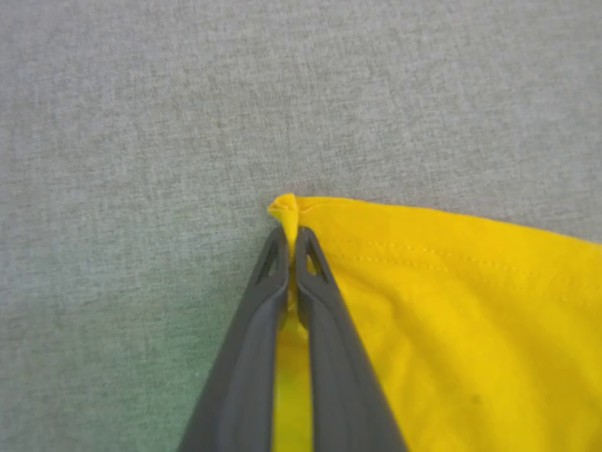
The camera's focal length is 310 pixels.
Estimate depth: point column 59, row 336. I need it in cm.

Somewhere near 8.8 cm.

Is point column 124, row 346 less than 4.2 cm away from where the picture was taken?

no

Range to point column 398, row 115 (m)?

The camera is 0.094 m from point column 398, row 115.

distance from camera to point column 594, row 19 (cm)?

10.0 cm from the camera.

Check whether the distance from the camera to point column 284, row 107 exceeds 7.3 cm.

yes

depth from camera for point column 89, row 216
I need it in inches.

Roughly 3.5 in from the viewpoint.

